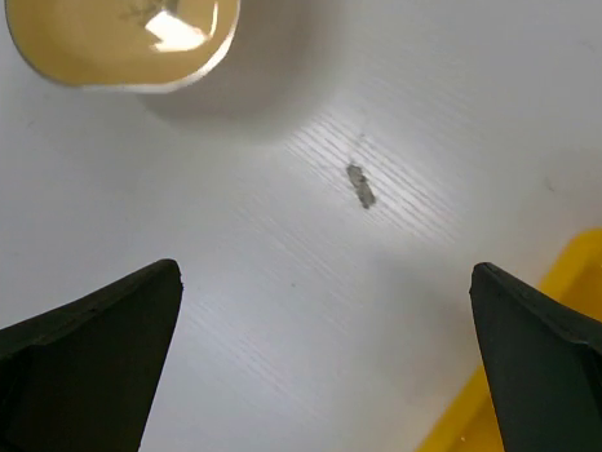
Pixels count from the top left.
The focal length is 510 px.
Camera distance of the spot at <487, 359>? About 13.0 centimetres.
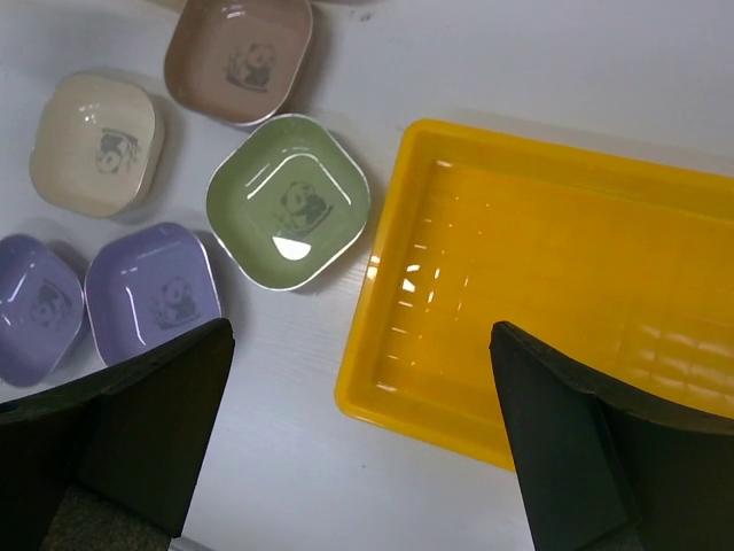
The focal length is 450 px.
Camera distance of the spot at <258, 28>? About 45.9 centimetres.
